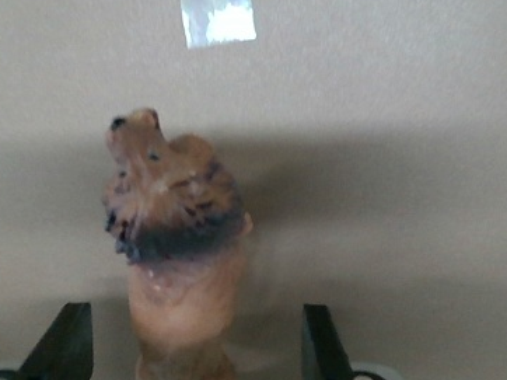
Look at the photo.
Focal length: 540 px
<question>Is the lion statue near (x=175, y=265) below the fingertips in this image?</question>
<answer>no</answer>
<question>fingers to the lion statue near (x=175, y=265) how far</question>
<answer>about 49 mm</answer>
